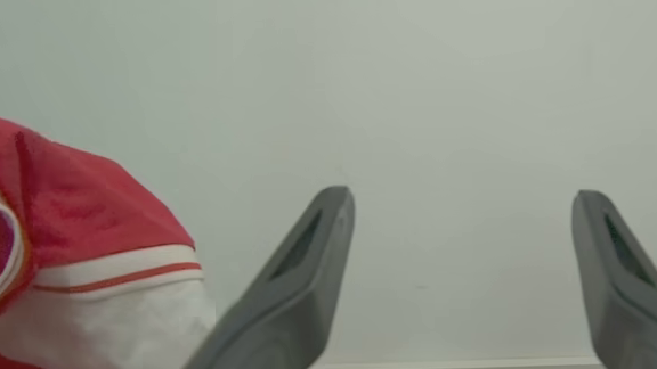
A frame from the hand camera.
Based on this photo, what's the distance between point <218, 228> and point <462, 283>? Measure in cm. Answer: 35.3
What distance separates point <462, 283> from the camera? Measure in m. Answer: 0.739
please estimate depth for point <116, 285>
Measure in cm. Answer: 26.1
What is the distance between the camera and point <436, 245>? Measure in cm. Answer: 73.2
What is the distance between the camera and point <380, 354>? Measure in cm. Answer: 83.6
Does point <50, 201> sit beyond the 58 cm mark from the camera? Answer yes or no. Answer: No
